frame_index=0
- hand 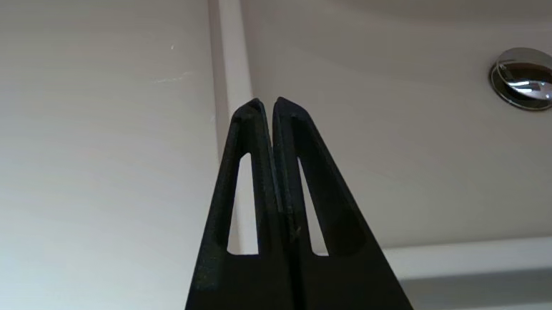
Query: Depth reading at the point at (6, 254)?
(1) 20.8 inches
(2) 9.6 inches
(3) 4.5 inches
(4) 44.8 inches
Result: 2
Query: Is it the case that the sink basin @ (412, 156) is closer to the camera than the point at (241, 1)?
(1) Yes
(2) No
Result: 2
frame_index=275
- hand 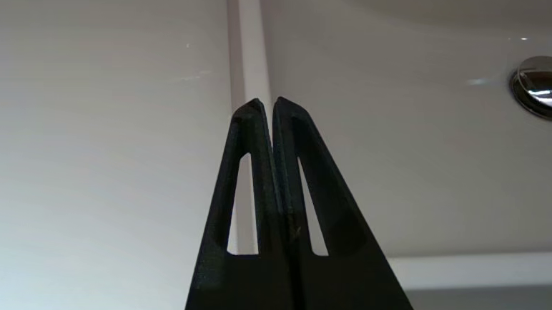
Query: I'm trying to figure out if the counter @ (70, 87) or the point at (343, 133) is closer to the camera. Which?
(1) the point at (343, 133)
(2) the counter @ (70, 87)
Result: 2
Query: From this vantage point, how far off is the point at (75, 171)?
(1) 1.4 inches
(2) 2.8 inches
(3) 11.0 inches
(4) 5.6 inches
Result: 3
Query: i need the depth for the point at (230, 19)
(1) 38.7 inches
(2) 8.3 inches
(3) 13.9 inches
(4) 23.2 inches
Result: 3
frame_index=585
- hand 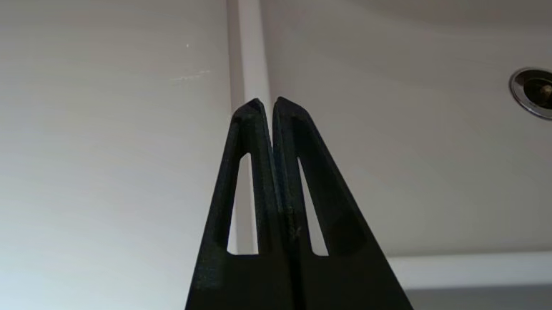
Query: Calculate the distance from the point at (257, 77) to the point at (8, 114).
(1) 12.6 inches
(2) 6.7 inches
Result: 2
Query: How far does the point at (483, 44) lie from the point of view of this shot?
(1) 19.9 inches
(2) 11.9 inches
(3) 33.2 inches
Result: 1
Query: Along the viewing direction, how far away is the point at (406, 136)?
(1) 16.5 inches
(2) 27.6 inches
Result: 1
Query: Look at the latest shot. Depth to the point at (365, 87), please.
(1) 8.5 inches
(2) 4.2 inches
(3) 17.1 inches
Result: 3
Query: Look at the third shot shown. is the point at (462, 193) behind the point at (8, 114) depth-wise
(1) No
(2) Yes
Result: 2
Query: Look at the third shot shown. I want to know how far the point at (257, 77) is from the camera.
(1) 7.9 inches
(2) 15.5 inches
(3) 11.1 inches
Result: 3
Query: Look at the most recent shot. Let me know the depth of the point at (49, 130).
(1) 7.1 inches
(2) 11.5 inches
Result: 2
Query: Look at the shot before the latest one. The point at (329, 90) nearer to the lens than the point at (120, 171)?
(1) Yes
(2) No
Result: 2
